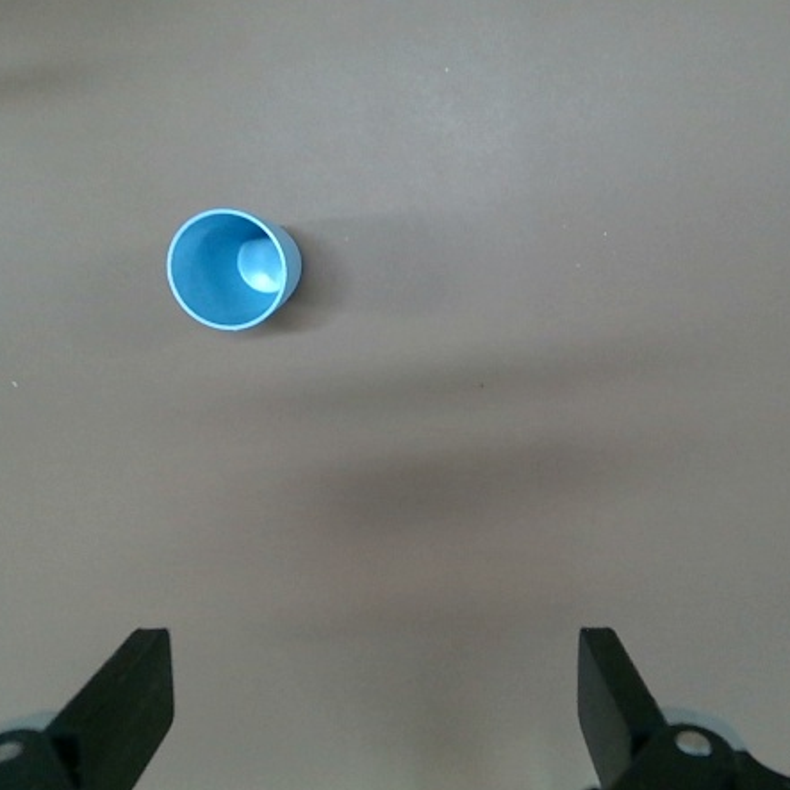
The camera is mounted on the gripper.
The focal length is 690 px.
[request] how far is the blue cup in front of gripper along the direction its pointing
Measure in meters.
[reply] 0.377 m
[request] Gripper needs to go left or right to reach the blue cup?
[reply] left
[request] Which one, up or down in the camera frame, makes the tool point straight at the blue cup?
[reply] up
